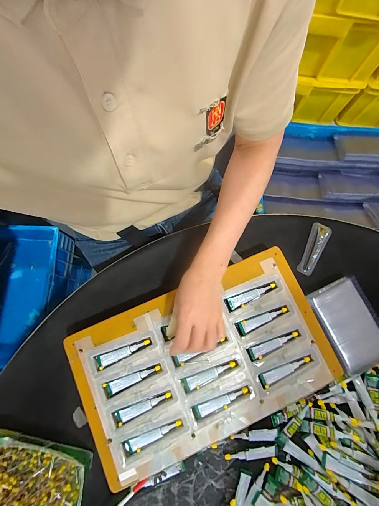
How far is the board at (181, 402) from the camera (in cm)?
36.2
